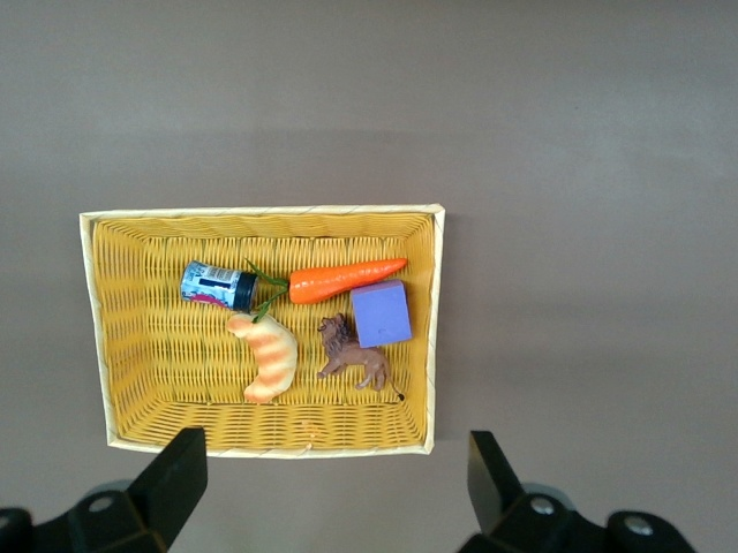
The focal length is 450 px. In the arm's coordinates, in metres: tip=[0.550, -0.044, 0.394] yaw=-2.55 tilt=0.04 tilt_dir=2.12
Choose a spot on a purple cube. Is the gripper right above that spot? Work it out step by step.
Purple cube: at (381, 312)
Going straight down, the gripper lands at: (359, 279)
Error right in the image ≈ 0.023 m
Error up in the image ≈ -0.032 m
Image right, in the arm's axes = (cos(yaw), sin(yaw)) = (cos(-2.55), sin(-2.55)) = (-0.830, -0.558)
Image up, in the arm's axes = (-sin(yaw), cos(yaw)) = (0.558, -0.830)
Move = error right × image right + error up × image up = 0.023 × (-0.830, -0.558) + (-0.032) × (0.558, -0.830) = (-0.037, 0.014) m
New position = tip + move = (0.550, -0.044) + (-0.037, 0.014) = (0.513, -0.030) m
Distance to move = √((-0.037)² + 0.014²) = 0.040 m
Lined up (within 0.02 m)? 0.040 ≥ 0.02, so no
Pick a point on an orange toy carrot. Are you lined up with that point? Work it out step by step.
Orange toy carrot: at (346, 279)
Going straight down, the gripper lands at: (359, 279)
Error right in the image ≈ -0.016 m
Error up in the image ≈ 0.001 m
Image right, in the arm's axes = (cos(yaw), sin(yaw)) = (cos(-2.55), sin(-2.55)) = (-0.830, -0.558)
Image up, in the arm's axes = (-sin(yaw), cos(yaw)) = (0.558, -0.830)
Move = error right × image right + error up × image up = -0.016 × (-0.830, -0.558) + 0.001 × (0.558, -0.830) = (0.014, 0.008) m
New position = tip + move = (0.550, -0.044) + (0.014, 0.008) = (0.564, -0.036) m
Distance to move = √(0.014² + 0.008²) = 0.016 m
Lined up (within 0.02 m)? 0.016 < 0.02, so yes
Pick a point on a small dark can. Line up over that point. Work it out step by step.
Small dark can: at (216, 285)
Going straight down, the gripper lands at: (359, 279)
Error right in the image ≈ -0.162 m
Error up in the image ≈ 0.001 m
Image right, in the arm's axes = (cos(yaw), sin(yaw)) = (cos(-2.55), sin(-2.55)) = (-0.830, -0.558)
Image up, in the arm's axes = (-sin(yaw), cos(yaw)) = (0.558, -0.830)
Move = error right × image right + error up × image up = -0.162 × (-0.830, -0.558) + 0.001 × (0.558, -0.830) = (0.135, 0.090) m
New position = tip + move = (0.550, -0.044) + (0.135, 0.090) = (0.685, 0.046) m
Distance to move = √(0.135² + 0.090²) = 0.162 m
Already lined up (within 0.02 m)? 0.162 ≥ 0.02, so no
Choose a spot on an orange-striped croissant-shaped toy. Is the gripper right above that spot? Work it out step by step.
Orange-striped croissant-shaped toy: at (266, 357)
Going straight down, the gripper lands at: (359, 279)
Error right in the image ≈ -0.112 m
Error up in the image ≈ -0.089 m
Image right, in the arm's axes = (cos(yaw), sin(yaw)) = (cos(-2.55), sin(-2.55)) = (-0.830, -0.558)
Image up, in the arm's axes = (-sin(yaw), cos(yaw)) = (0.558, -0.830)
Move = error right × image right + error up × image up = -0.112 × (-0.830, -0.558) + (-0.089) × (0.558, -0.830) = (0.043, 0.136) m
New position = tip + move = (0.550, -0.044) + (0.043, 0.136) = (0.593, 0.092) m
Distance to move = √(0.043² + 0.136²) = 0.143 m
Lined up (within 0.02 m)? 0.143 ≥ 0.02, so no
